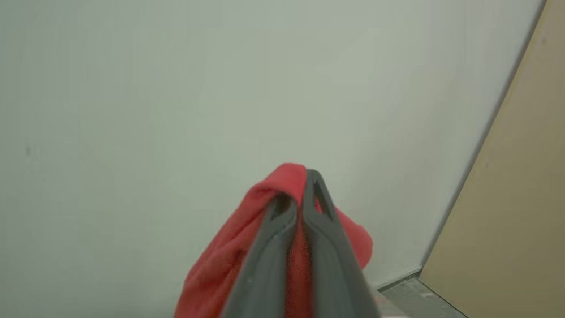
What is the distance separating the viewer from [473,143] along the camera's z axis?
1156 millimetres

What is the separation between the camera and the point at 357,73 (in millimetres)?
646

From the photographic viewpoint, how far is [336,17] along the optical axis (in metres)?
0.555

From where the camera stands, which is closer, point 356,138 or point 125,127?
point 125,127

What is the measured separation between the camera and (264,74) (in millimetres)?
521

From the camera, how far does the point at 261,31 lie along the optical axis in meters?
0.487

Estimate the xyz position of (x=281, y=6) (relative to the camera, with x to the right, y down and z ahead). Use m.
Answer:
(-0.001, -0.266, 0.488)

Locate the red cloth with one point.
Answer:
(227,267)

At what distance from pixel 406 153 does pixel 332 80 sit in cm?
43.8

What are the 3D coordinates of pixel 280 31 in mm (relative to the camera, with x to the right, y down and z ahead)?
(-3, -229, 505)

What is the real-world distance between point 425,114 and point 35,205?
0.976 m

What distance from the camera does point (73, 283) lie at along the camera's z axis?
449mm

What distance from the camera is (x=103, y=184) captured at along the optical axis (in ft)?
1.431

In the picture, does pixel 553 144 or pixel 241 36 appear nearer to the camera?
pixel 241 36

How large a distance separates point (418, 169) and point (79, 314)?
39.84 inches

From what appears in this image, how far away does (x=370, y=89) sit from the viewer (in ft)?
2.267

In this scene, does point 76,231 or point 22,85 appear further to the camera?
point 76,231

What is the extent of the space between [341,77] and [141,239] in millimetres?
525
